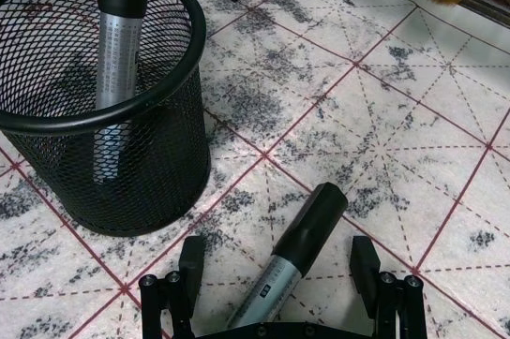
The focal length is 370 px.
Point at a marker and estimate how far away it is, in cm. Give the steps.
Position in the image: (298, 247)
Edge pixels: (273, 251), (306, 272)
Apparent size = √((306 - 273)² + (272 - 251)²) = 39 px
Physical size ≈ 1.8 cm
Distance from the camera = focal length · physical size / apparent size = 370 · 1.8 / 39 = 17.1 cm
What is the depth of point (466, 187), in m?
0.210
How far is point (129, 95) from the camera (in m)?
0.163
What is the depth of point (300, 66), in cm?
26.1
